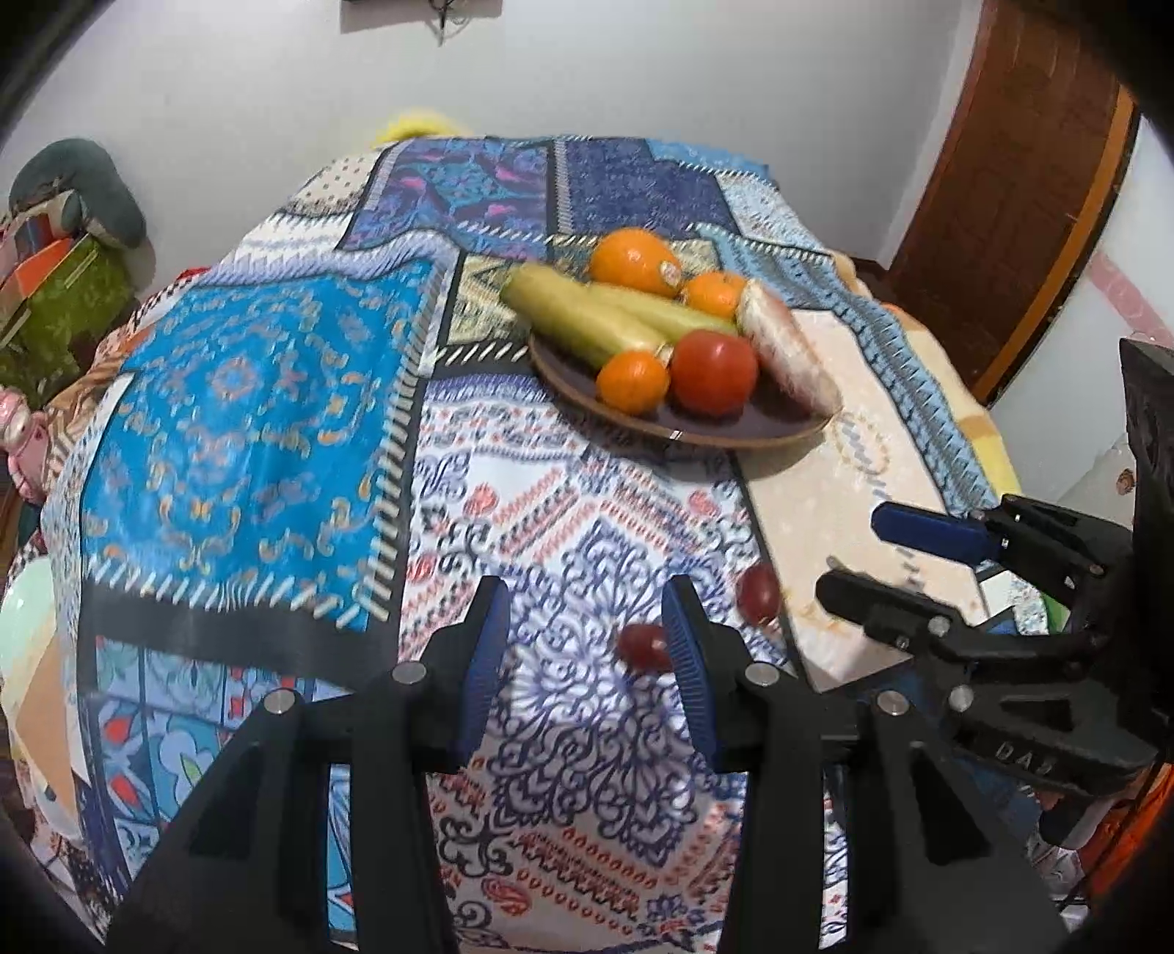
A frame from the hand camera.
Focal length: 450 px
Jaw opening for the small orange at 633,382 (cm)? I'd estimate 3cm.
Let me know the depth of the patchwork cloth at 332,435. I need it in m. The patchwork cloth at 332,435 sits about 0.21m away.
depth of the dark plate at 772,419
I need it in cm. Roughly 24cm from the viewpoint.
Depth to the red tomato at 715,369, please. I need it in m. It's 0.21m away.
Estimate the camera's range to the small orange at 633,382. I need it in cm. 20cm or so.
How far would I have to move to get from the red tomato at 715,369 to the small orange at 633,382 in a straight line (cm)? I get 4cm.
